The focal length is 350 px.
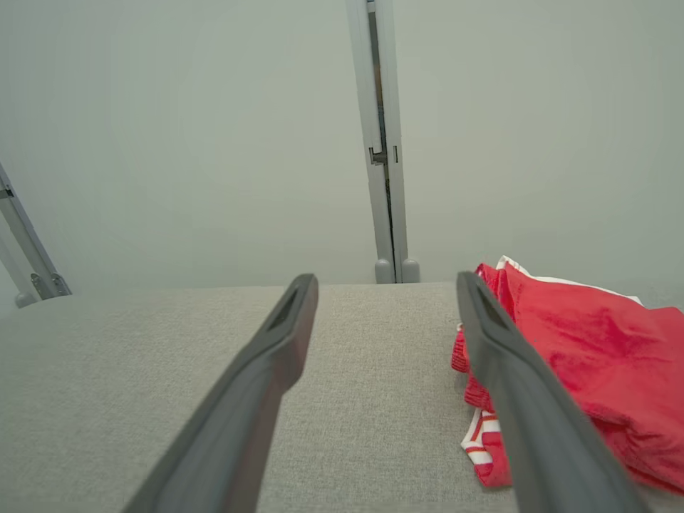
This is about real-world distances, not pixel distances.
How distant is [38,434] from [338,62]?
70.0 centimetres

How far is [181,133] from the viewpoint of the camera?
82.4 cm

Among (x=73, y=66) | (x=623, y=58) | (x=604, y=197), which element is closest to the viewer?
(x=623, y=58)

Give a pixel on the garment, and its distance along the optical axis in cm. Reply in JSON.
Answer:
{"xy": [631, 356], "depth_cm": 23.4}

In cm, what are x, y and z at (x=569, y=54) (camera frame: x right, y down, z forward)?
(40.5, -36.1, 58.3)

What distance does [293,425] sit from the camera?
29.2cm

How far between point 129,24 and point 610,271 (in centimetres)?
115.8

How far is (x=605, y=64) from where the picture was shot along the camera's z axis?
22.67 inches

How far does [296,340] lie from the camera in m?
0.088

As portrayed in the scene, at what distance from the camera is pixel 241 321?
448 mm

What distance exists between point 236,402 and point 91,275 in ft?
4.041

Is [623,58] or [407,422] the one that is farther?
[623,58]

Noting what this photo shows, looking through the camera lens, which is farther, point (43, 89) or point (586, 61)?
point (43, 89)

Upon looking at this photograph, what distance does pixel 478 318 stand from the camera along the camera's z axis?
0.086m

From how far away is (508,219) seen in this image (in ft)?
2.413

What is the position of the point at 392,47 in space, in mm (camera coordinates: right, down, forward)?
(94, -392, 648)

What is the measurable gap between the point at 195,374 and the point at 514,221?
2.188 feet

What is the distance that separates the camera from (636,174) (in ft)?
2.102
